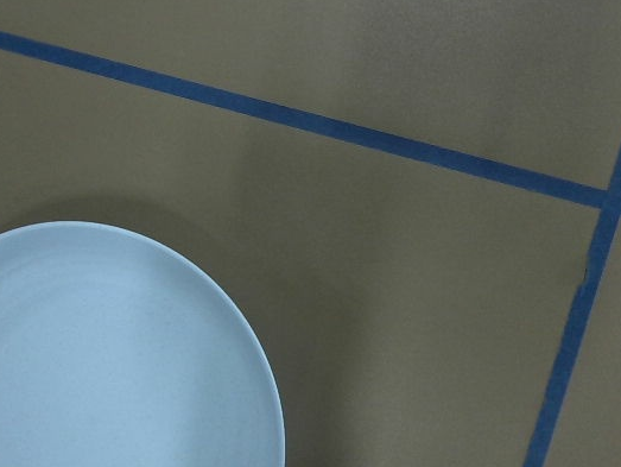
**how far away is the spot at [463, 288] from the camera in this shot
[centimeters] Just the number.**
29.3

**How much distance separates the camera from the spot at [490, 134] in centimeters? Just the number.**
29.0

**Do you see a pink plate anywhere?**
No

